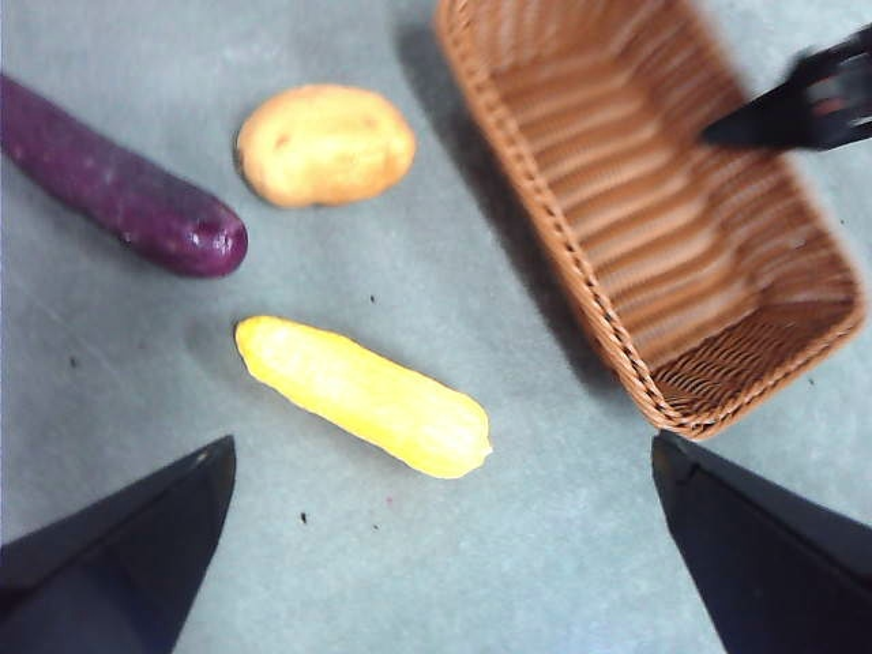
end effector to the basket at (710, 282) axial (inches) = 12.1
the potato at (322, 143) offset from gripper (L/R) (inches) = 2.4 left
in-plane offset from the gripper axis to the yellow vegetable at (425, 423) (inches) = 0.4 left, 2.8 down
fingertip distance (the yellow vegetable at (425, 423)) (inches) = 6.2
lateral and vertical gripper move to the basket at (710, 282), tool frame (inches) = 7.3 right, 2.0 down
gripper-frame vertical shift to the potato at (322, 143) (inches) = 2.0 up
